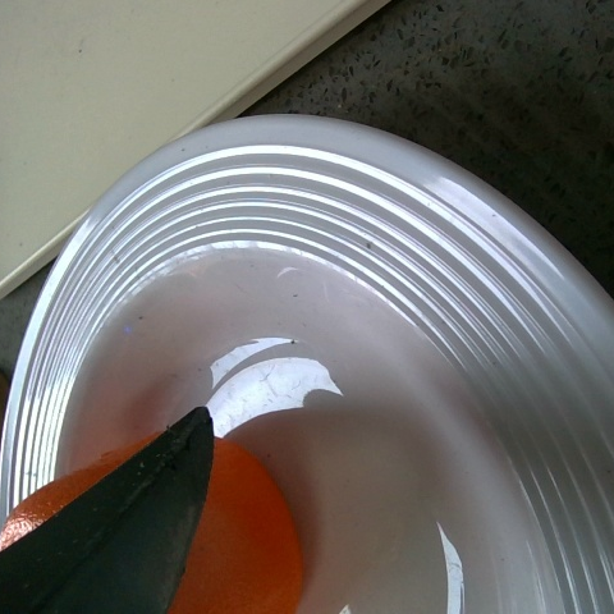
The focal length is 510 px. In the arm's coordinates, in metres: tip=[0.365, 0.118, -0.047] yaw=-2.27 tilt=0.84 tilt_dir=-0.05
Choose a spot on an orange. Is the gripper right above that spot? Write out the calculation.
Orange: pixel (244, 569)
Going straight down, the gripper lands at: (426, 425)
Gap right in the picture ≈ -0.043 m
Gap up in the picture ≈ -0.036 m
Picture right, in the arm's axes = (cos(yaw), sin(yaw)) = (cos(-2.27), sin(-2.27)) = (-0.644, -0.765)
Picture up, in the arm's axes = (-sin(yaw), cos(yaw)) = (0.765, -0.644)
Move = gap right * picture right + gap up * picture up = -0.043 * (-0.644, -0.765) + (-0.036) * (0.765, -0.644) = (0.000, 0.056) m
New position = tip + move = (0.365, 0.118) + (0.000, 0.056) = (0.365, 0.174) m
Length of the move = sqrt(0.000^2 + 0.056^2) = 0.056 m
Lined up (within 0.02 m)? 0.056 >= 0.02, so no
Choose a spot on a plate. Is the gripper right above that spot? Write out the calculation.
Plate: pixel (480, 447)
Going straight down, the gripper lands at: (426, 425)
Gap right in the picture ≈ 0.014 m
Gap up in the picture ≈ -0.003 m
Picture right, in the arm's axes = (cos(yaw), sin(yaw)) = (cos(-2.27), sin(-2.27)) = (-0.644, -0.765)
Picture up, in the arm's axes = (-sin(yaw), cos(yaw)) = (0.765, -0.644)
Move = gap right * picture right + gap up * picture up = 0.014 * (-0.644, -0.765) + (-0.003) * (0.765, -0.644) = (-0.011, -0.009) m
New position = tip + move = (0.365, 0.118) + (-0.011, -0.009) = (0.354, 0.109) m
Length of the move = sqrt((-0.011)^2 + (-0.009)^2) = 0.014 m
Lined up (within 0.02 m)? 0.014 < 0.02, so yes
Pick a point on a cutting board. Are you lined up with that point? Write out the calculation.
Cutting board: pixel (86, 83)
Going straight down, the gripper lands at: (426, 425)
Gap right in the picture ≈ -0.153 m
Gap up in the picture ≈ 0.121 m
Picture right, in the arm's axes = (cos(yaw), sin(yaw)) = (cos(-2.27), sin(-2.27)) = (-0.644, -0.765)
Picture up, in the arm's axes = (-sin(yaw), cos(yaw)) = (0.765, -0.644)
Move = gap right * picture right + gap up * picture up = -0.153 * (-0.644, -0.765) + 0.121 * (0.765, -0.644) = (0.191, 0.039) m
New position = tip + move = (0.365, 0.118) + (0.191, 0.039) = (0.556, 0.157) m
Length of the move = sqrt(0.191^2 + 0.039^2) = 0.195 m
Lined up (within 0.02 m)? 0.195 >= 0.02, so no
